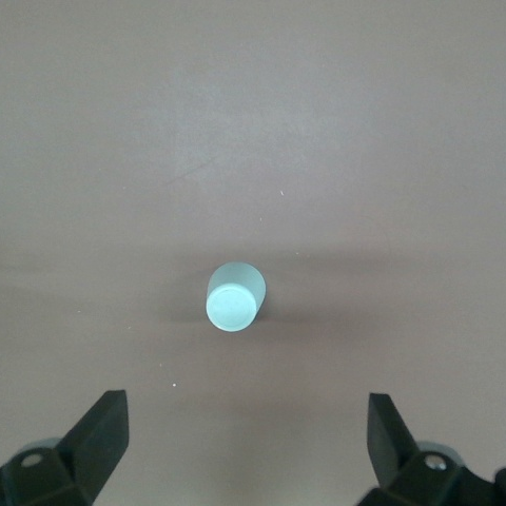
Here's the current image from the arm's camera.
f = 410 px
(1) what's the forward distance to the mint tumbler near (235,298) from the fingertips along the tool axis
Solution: 28.5 centimetres.
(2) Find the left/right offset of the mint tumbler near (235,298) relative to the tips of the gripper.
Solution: Left by 3.4 centimetres.
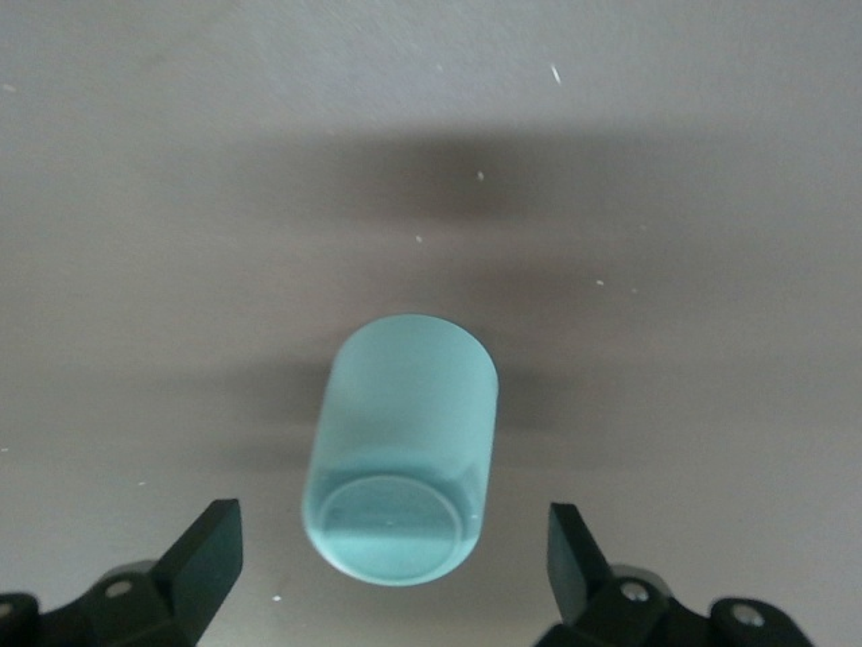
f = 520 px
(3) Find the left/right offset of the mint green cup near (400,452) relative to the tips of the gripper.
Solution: Right by 0.1 centimetres.
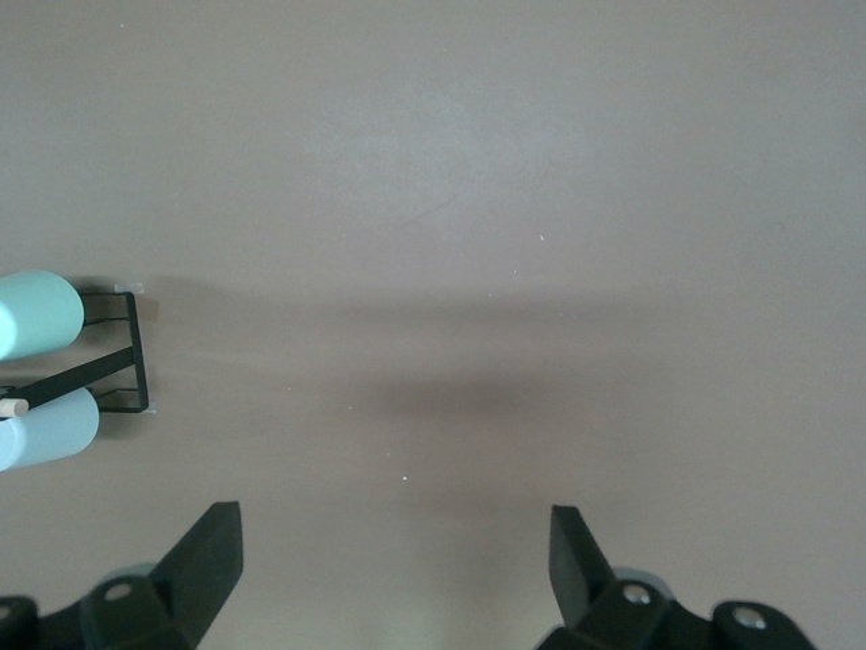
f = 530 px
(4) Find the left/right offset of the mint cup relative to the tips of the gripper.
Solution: Left by 30.8 centimetres.
